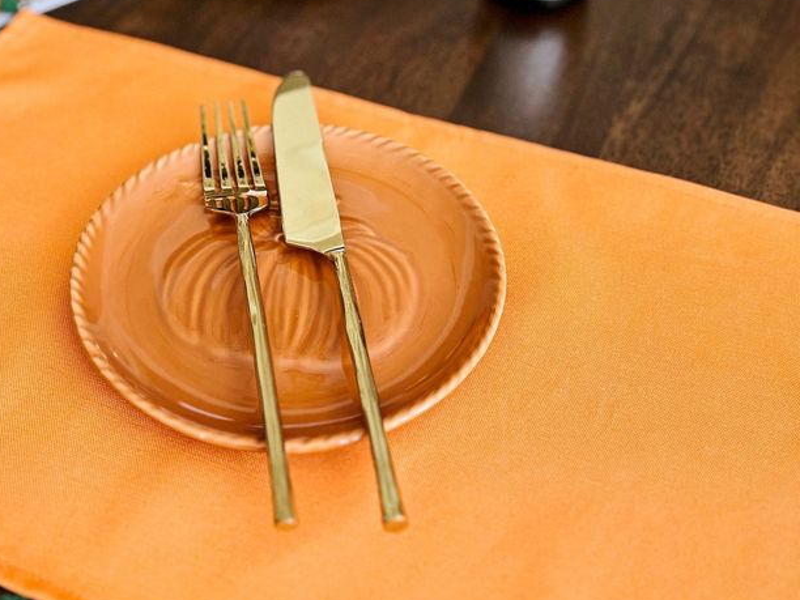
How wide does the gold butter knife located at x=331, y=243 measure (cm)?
2.0 centimeters
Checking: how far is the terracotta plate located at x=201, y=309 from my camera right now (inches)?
20.6 inches
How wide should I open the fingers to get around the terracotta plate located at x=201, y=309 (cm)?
16.4 centimeters
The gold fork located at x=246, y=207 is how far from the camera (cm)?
55.1 centimeters
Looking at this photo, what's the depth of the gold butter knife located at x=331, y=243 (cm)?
53.2 centimeters
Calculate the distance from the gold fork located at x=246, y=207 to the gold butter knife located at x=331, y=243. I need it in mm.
42 millimeters
